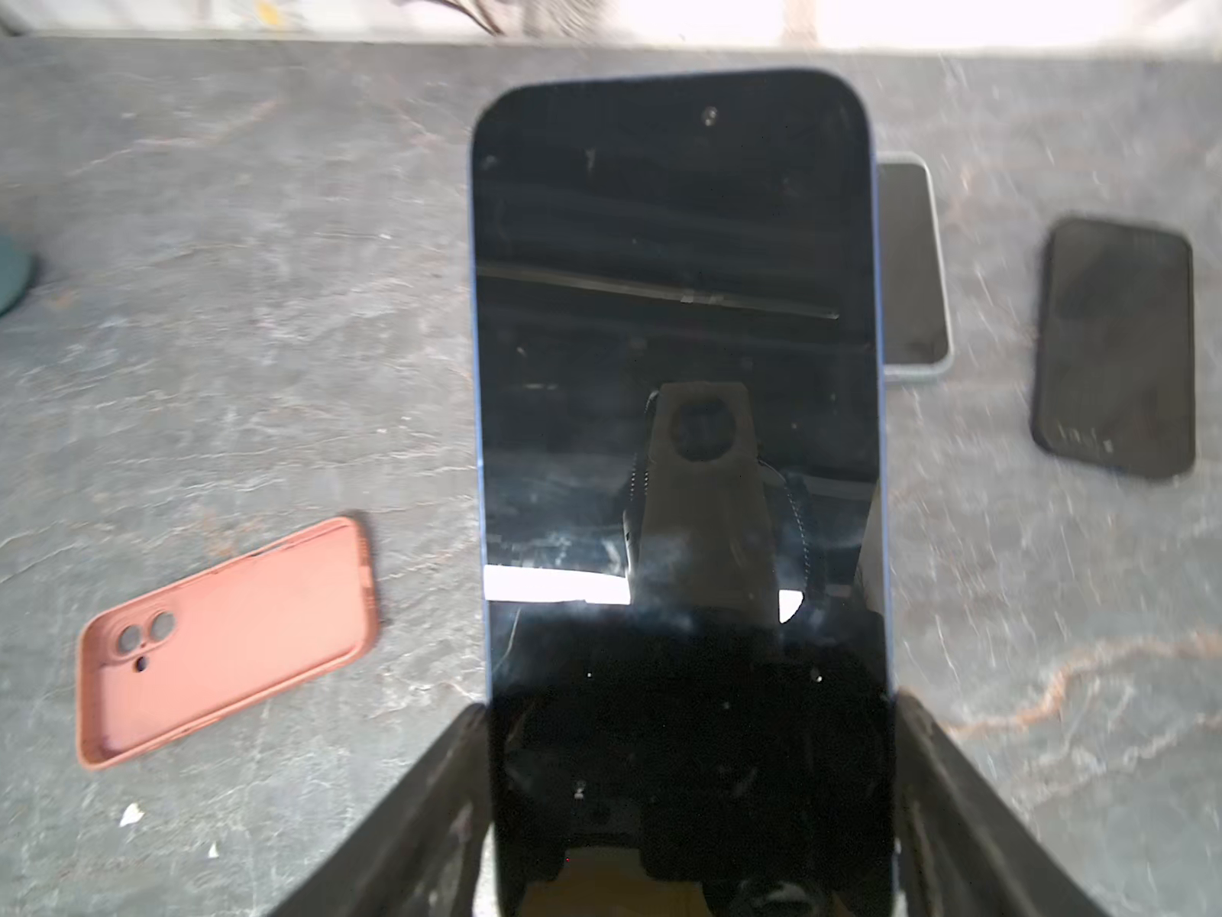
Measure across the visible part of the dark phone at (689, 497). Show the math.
True span ~ 6.9 cm
Opposite edges: (482, 503), (881, 492)
Span in pixels = sqrt((881 - 482)**2 + (503 - 492)**2) = 399 px
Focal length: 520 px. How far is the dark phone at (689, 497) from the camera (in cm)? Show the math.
Depth = focal length * true span / span in pixels = 520 * 6.9 / 399 = 9.0 cm
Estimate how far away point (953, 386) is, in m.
0.30
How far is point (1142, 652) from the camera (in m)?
0.24
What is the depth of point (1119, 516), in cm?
26.5
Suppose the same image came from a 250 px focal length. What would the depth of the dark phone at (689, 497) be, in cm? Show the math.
Depth = focal length * true span / span in pixels = 250 * 6.9 / 399 = 4.3 cm
